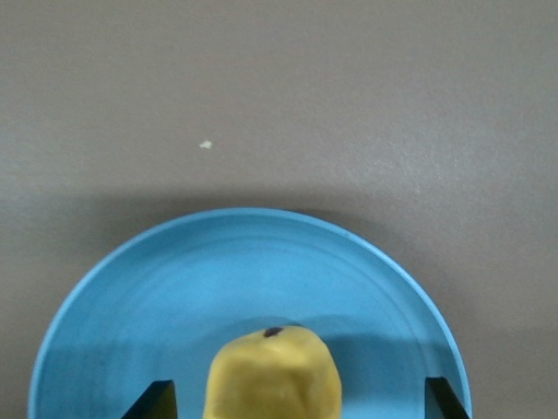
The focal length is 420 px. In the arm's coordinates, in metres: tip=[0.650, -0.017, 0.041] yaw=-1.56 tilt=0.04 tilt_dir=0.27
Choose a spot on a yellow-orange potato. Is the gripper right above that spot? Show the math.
Yellow-orange potato: pixel (270, 414)
Spot straight below the gripper: (301, 388)
Gap right in the image: about -0.011 m
Gap up in the image: about -0.008 m
Image right, in the arm's axes = (cos(yaw), sin(yaw)) = (cos(-1.56), sin(-1.56)) = (0.011, -1.000)
Image up, in the arm's axes = (-sin(yaw), cos(yaw)) = (1.000, 0.011)
Move = gap right * image right + gap up * image up = -0.011 * (0.011, -1.000) + (-0.008) * (1.000, 0.011) = (-0.008, 0.011) m
Target = tip + move = (0.650, -0.017) + (-0.008, 0.011) = (0.642, -0.006) m
Length of the move = sqrt((-0.008)^2 + 0.011^2) = 0.014 m
Lined up (within 0.02 m)? 0.014 < 0.02, so yes
